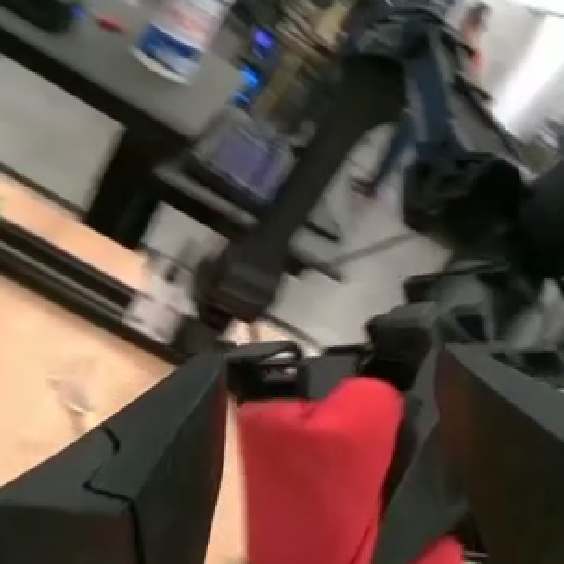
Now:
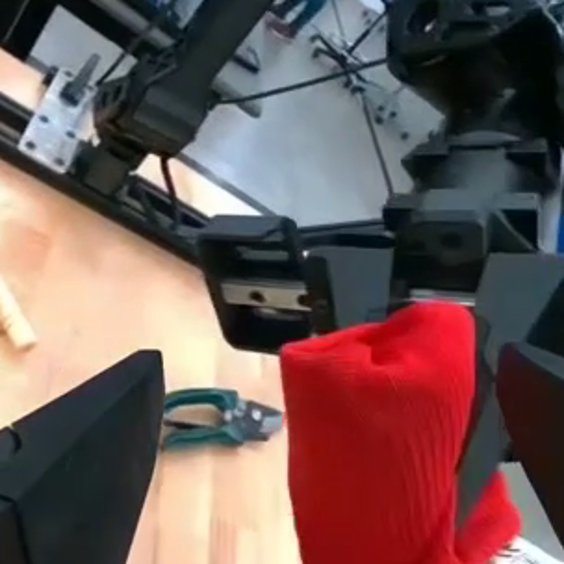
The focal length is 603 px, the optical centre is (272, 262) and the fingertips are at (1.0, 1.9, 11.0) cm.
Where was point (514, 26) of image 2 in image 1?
[483, 176]
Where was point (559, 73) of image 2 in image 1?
[521, 207]
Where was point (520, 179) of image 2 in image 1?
[488, 294]
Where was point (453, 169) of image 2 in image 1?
[433, 292]
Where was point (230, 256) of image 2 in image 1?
[257, 381]
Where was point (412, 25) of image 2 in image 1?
[419, 184]
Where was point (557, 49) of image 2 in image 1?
[521, 188]
